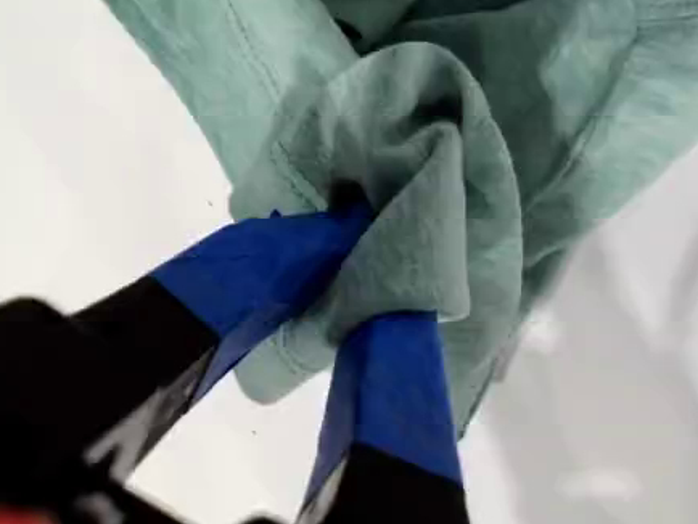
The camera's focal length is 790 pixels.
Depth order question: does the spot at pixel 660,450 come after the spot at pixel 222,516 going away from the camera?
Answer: No.
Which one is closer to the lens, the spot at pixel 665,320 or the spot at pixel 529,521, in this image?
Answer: The spot at pixel 665,320.
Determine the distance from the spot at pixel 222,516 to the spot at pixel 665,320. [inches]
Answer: Approximately 8.0 in.
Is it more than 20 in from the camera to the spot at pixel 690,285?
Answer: No.
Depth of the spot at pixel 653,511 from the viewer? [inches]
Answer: Approximately 9.4 in.
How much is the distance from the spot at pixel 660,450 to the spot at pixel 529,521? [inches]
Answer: Approximately 2.1 in.
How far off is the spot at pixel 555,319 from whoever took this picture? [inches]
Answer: Approximately 9.0 in.
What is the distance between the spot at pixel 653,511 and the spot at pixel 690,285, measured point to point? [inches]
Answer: Approximately 3.0 in.
